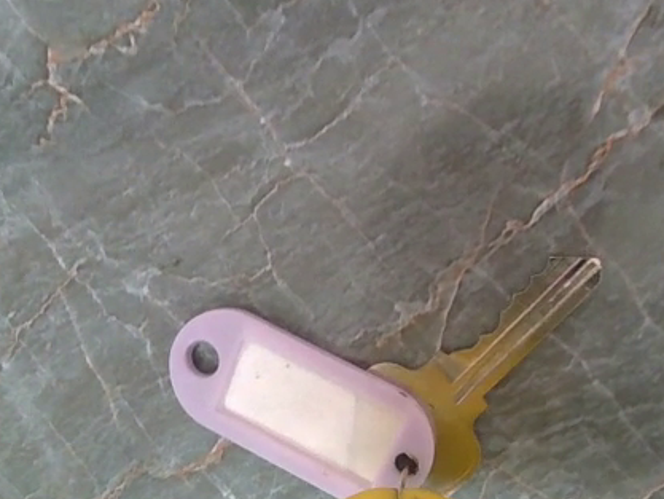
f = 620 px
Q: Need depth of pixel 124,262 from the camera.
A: Looks like 11.4 centimeters.
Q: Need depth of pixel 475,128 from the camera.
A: Looks like 9.5 centimeters.
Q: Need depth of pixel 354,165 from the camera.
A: Looks like 10.1 centimeters.
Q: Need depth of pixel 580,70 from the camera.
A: Looks like 9.0 centimeters.
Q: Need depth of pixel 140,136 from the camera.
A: Looks like 11.0 centimeters.
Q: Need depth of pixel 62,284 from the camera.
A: Looks like 11.8 centimeters.
